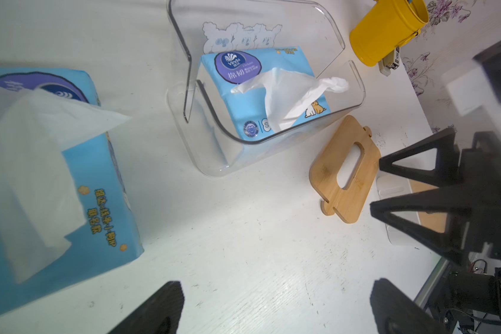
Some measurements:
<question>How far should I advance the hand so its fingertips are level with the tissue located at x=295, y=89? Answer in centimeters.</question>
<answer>14.3 centimeters</answer>
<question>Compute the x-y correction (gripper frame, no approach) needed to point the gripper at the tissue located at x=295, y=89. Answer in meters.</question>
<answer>0.016 meters right, then 0.070 meters up</answer>
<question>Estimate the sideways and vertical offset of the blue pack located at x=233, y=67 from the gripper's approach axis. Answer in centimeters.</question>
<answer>4.4 centimeters left, then 8.8 centimeters up</answer>
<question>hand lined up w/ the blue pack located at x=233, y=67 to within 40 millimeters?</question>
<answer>No</answer>
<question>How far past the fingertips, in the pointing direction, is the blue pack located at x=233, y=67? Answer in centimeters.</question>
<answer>15.9 centimeters</answer>
